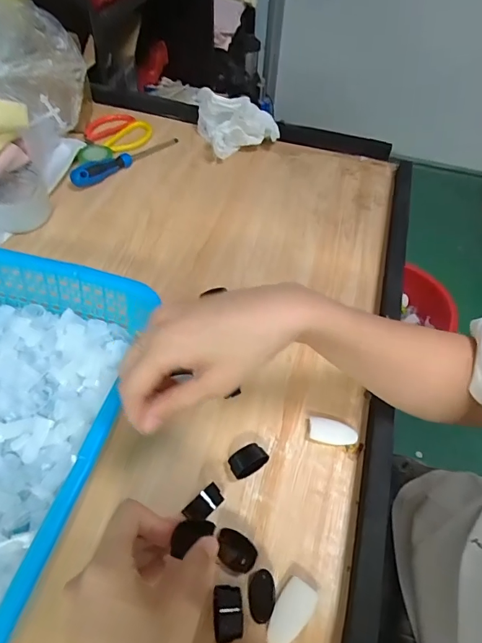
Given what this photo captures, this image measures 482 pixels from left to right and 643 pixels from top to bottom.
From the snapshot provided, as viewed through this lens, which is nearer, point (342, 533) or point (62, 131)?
point (342, 533)

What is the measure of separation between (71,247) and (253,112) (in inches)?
14.25

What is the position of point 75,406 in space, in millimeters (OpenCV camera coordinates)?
(-150, 77, 382)

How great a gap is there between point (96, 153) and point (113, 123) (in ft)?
0.34

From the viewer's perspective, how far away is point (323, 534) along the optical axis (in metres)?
0.35

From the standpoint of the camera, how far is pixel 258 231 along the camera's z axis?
0.56 metres

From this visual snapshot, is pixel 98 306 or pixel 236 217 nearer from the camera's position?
pixel 98 306

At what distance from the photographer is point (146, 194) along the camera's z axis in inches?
24.08

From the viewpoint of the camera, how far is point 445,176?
6.572 ft

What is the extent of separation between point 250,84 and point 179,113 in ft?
2.83

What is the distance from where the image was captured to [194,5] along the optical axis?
116.7cm

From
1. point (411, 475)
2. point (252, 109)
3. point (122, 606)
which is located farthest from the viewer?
point (252, 109)

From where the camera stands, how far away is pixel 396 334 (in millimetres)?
322

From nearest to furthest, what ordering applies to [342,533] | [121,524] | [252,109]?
1. [121,524]
2. [342,533]
3. [252,109]

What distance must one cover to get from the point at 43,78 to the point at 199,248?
39.0 centimetres

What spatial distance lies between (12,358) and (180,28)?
1153 mm

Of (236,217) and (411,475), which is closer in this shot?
(411,475)

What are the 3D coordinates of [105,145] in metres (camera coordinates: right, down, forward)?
(-0.220, -0.285, 0.684)

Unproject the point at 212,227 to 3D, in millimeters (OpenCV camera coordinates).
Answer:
(-38, -124, 555)

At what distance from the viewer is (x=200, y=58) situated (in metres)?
1.29

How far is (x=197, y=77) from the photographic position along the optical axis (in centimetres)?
134.6

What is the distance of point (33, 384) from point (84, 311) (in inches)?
3.37

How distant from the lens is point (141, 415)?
10.69 inches
